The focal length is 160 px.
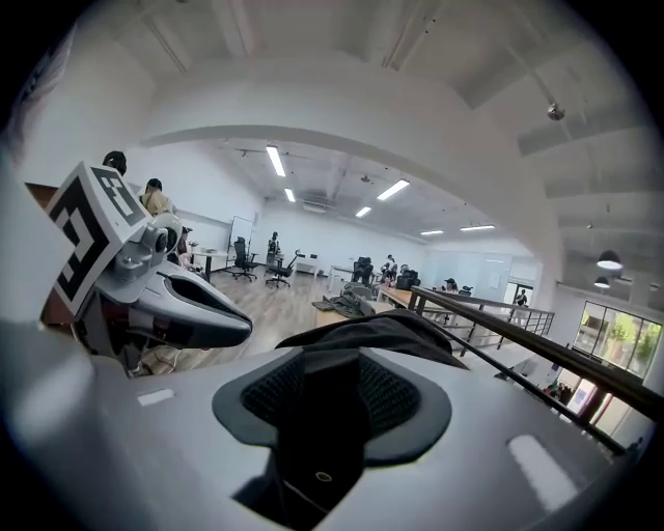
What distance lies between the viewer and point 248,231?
4.949 metres

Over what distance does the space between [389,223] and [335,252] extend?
2514 millimetres

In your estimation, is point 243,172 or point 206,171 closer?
point 206,171

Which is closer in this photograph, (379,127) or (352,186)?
(379,127)

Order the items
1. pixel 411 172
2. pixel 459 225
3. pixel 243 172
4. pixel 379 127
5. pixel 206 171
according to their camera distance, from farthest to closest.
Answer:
pixel 459 225 > pixel 243 172 > pixel 206 171 > pixel 411 172 > pixel 379 127

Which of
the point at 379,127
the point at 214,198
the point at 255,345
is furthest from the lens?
the point at 214,198

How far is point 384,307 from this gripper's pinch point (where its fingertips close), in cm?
159.3

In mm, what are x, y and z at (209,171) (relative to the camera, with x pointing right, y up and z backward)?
(-2711, 2150, -2619)

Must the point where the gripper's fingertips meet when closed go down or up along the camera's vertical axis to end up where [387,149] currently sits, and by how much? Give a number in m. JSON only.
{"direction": "up", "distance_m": 1.115}

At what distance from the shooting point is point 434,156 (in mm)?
1214

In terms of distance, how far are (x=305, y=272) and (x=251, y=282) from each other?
231.3 centimetres

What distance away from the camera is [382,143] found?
3.764 ft

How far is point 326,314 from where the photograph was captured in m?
1.083

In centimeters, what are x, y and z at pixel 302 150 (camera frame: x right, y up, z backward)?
(-70.3, 282.2, -321.1)

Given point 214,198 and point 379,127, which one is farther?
point 214,198

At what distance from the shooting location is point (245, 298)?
9.823 feet

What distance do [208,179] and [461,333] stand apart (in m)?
5.670

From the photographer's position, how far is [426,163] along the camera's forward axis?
1.221 meters

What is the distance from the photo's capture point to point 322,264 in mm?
5908

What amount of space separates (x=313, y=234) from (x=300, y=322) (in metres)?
3.915

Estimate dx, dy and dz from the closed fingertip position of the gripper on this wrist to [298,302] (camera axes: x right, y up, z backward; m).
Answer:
(-0.751, -0.705, -3.356)

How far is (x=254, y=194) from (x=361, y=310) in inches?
230.28

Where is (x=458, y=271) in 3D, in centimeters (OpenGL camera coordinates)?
(442.7, -8.3, -465.8)

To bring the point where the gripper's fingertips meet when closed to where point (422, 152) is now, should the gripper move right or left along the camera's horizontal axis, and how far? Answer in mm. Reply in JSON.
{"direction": "right", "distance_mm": 890}

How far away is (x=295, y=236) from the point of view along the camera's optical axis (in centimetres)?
577.3

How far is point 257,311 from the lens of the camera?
8.503ft

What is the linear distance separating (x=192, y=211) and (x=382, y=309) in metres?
3.877
